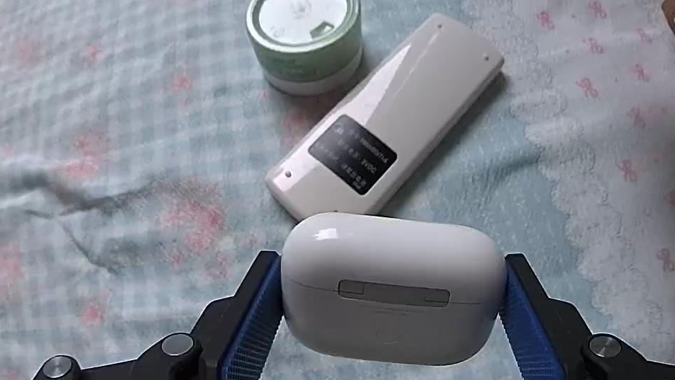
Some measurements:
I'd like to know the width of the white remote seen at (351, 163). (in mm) Close to 56 mm.
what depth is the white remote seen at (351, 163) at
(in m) Roughly 0.23 m.
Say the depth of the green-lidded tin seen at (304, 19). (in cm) The green-lidded tin seen at (304, 19) sits about 24 cm away.
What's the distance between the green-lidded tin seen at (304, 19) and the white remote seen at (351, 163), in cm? roughly 9 cm
